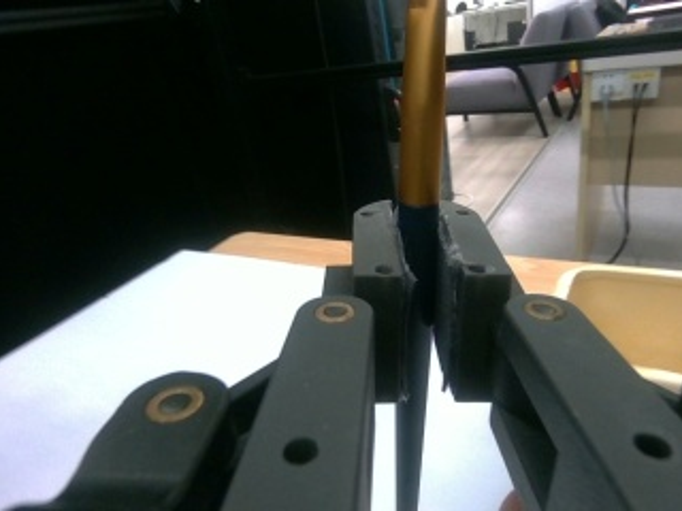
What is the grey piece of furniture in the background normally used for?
Sitting on
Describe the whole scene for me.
A dark gripper holds an upright, slender object with a gold upper part and a dark lower part over a white surface on a wooden table. A cream container sits at the right edge of the table. Behind it is a room with a grey chair, a wooden desk and a cable plugged into a power outlet, while the left side is mostly black.
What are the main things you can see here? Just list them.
Gripper, gold and dark stick, white surface, cream container, grey chair, power outlet
What distance separates the surface at 529,277 from the camera, in centimetres?
roughly 46.7 cm
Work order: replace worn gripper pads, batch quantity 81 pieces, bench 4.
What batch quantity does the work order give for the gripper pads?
The work order gives a batch quantity of 81 pieces.
